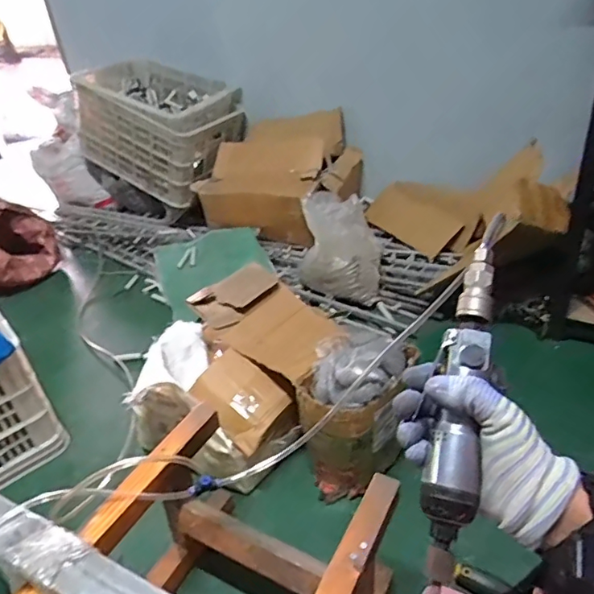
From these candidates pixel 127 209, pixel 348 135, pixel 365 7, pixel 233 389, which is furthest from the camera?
pixel 127 209

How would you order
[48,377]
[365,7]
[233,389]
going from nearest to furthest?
[233,389]
[365,7]
[48,377]

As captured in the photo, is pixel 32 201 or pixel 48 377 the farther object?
pixel 32 201

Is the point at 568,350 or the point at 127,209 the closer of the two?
the point at 568,350

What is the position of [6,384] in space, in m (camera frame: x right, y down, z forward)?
(-0.570, 0.171, 1.030)

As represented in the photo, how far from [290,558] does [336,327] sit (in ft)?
1.471

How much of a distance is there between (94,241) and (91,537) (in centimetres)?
142.7

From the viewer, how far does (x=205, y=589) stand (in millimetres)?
847

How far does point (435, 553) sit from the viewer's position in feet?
1.203

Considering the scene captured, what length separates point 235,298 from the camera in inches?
42.79

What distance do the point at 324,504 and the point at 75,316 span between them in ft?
3.656

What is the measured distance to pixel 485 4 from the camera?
0.730m

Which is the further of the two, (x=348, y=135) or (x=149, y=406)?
(x=348, y=135)

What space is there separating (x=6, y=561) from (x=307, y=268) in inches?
38.42

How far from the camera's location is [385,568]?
2.745ft

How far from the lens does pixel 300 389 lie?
3.101ft

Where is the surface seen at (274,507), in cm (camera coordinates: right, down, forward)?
(-4.3, 39.7, 99.2)

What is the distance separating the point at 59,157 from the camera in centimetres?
210.4

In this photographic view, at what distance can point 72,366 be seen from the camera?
56.87 inches

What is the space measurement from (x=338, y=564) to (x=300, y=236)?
1.121 metres

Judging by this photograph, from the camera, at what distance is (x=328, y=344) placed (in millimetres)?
1018

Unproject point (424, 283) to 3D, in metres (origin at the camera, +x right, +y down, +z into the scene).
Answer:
(0.350, -0.036, 1.443)

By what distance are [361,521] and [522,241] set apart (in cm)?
89.3
